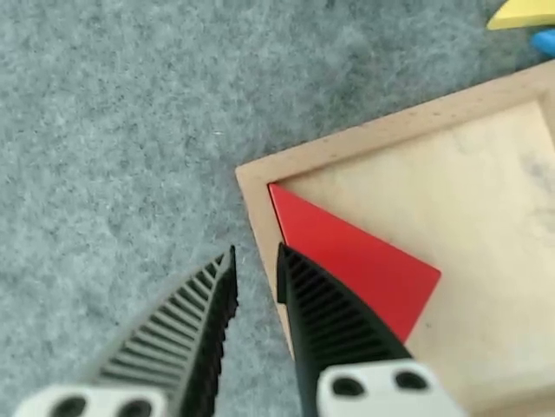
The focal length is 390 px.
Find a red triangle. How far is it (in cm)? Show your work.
Pixel: (356, 261)
Edges: (282, 232), (422, 307)
Size in the image = √((422 - 282)² + (307 - 232)²) = 159 px
Actual size ≈ 5.5 cm
Depth = focal length · actual size / size in the image = 390 · 5.5 / 159 = 13.5 cm
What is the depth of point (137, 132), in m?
0.163
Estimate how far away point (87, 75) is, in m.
0.168
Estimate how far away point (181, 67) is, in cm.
16.3
